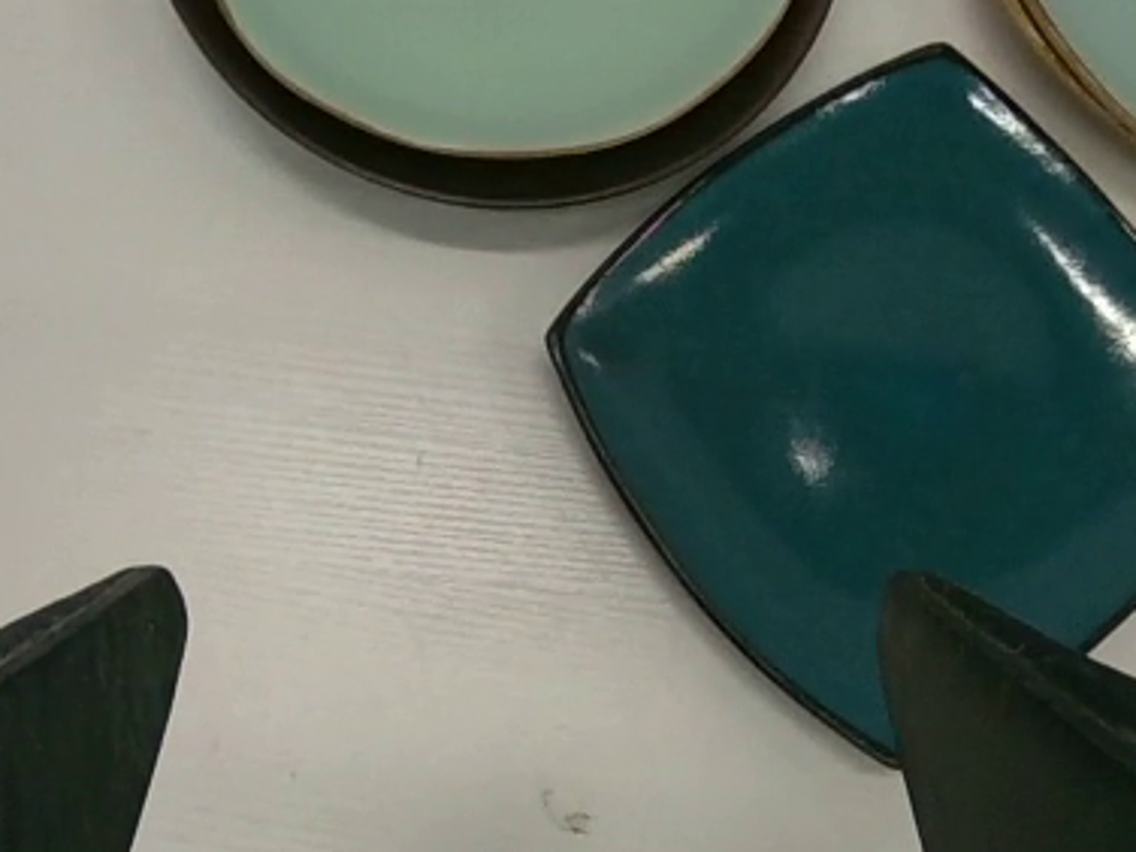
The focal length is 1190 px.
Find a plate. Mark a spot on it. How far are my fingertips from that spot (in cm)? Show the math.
Where the fingertips would meet: pixel (529, 592), depth ≈ 14.9 cm
Plate: pixel (892, 348), depth ≈ 36.2 cm
Forward = object depth − fingertip depth = 36.2 − 14.9 = 21.3 cm
Right of the fingertips ≈ 10.3 cm
Down from the fingertips ≈ -5.0 cm
Straight-line distance = √(forward² + right² + down²) = √(21.3² + 10.3² + (-5.0)²) = 24.2 cm
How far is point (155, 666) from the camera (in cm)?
14.1
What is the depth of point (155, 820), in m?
0.340
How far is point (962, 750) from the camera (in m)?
0.119
